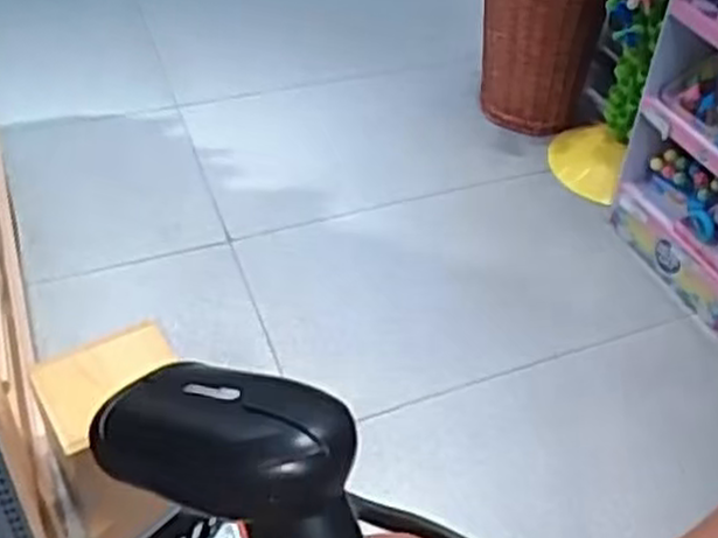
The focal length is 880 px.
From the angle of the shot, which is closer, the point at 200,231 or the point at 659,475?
the point at 659,475

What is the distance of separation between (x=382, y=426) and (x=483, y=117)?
107.6 cm

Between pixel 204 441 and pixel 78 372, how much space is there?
1107mm

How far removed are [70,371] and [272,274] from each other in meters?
0.69

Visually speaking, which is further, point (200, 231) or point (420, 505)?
point (200, 231)

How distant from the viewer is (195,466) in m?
0.33

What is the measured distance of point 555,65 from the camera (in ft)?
7.50

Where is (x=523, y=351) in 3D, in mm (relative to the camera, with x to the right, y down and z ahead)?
(361, 179, 1897)

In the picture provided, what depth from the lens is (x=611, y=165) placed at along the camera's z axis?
7.438ft

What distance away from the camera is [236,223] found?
211.3 cm

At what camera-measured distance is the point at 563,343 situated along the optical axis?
6.269 feet

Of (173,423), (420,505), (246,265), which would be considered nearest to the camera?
(173,423)

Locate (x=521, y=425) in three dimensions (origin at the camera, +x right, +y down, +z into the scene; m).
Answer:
(0.342, 0.324, 1.830)

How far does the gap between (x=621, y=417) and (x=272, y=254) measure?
855 mm

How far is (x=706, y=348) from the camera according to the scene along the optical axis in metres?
1.88

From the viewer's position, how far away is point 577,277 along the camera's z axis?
2.05 m

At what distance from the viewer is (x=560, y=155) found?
2339 mm

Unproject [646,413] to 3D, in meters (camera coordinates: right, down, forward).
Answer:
(0.613, 0.308, 1.836)

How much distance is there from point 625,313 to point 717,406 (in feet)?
0.94

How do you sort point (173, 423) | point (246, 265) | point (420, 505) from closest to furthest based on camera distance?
point (173, 423) < point (420, 505) < point (246, 265)

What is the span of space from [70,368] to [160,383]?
42.67 inches

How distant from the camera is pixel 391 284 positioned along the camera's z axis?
2.04 metres

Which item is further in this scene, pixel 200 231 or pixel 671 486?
pixel 200 231
